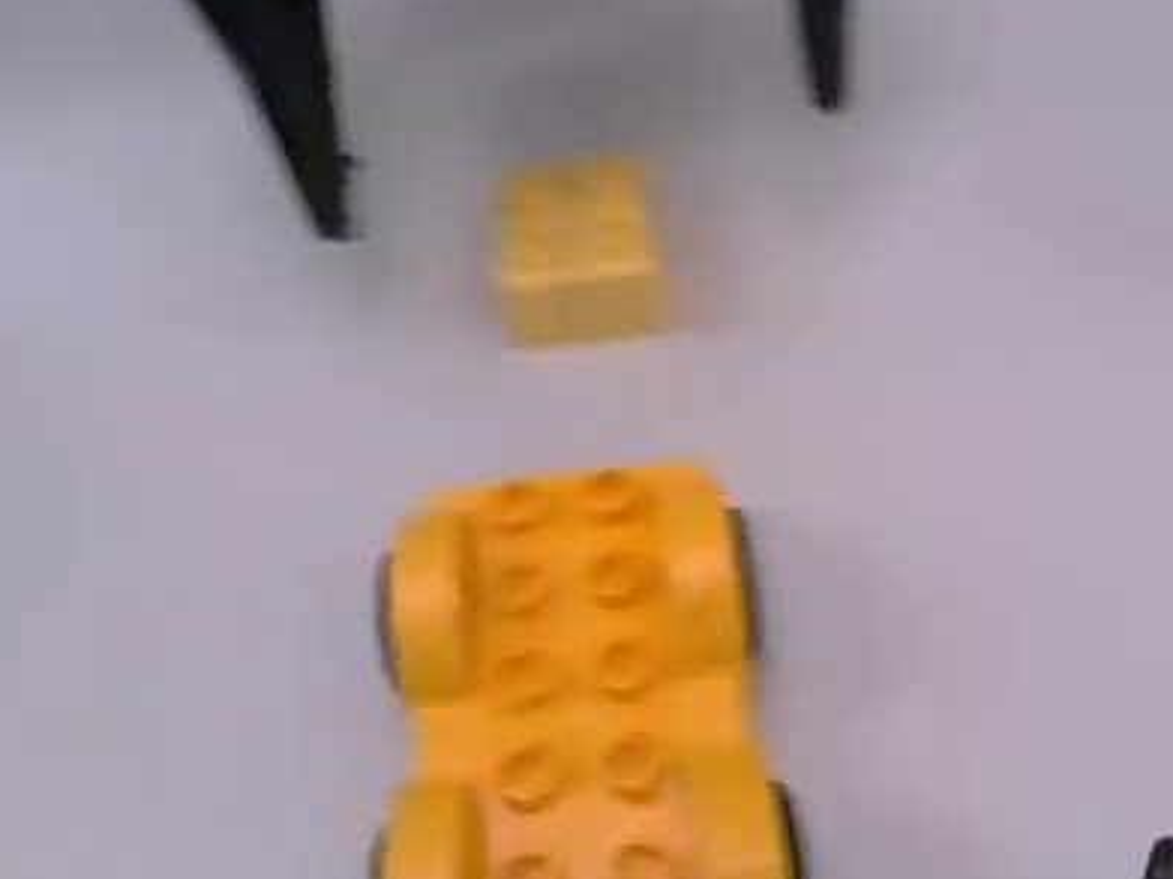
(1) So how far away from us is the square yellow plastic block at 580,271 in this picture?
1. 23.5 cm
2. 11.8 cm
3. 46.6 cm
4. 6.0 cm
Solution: 1
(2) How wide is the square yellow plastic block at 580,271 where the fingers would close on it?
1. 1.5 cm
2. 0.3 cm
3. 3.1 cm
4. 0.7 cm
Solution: 3
